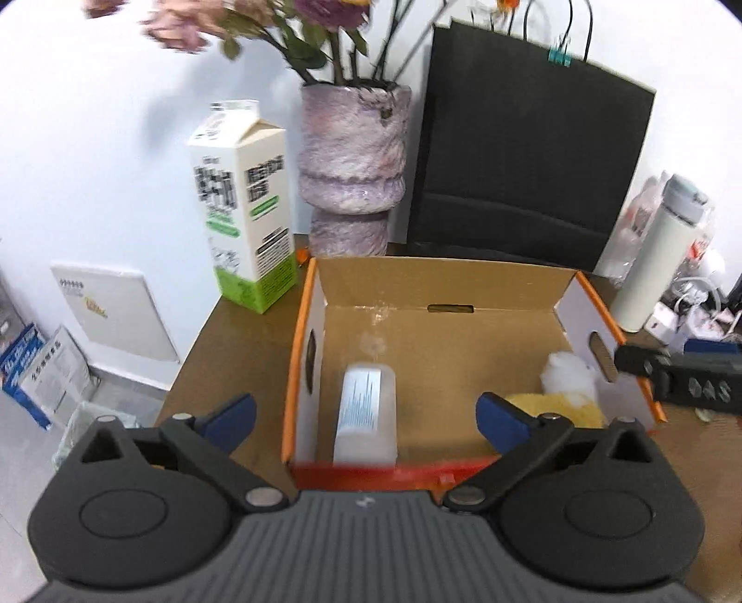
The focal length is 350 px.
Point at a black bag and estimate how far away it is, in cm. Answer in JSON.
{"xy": [524, 158], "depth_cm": 32.1}
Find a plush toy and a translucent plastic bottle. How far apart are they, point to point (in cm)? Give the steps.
Plush toy: pixel (568, 390), depth ~ 26.6 cm
Translucent plastic bottle: pixel (367, 413), depth ~ 22.9 cm
Offset in the image plane ~ 18.0 cm
Depth offset = 26.6 - 22.9 = 3.7 cm
Straight-line distance = sqrt(offset in the image plane**2 + depth offset**2) = sqrt(18.0**2 + 3.7**2) = 18.4 cm
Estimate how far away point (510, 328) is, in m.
0.39
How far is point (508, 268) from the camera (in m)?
0.37
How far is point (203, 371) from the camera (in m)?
0.32
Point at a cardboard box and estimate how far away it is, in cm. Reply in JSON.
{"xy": [445, 283], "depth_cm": 38.5}
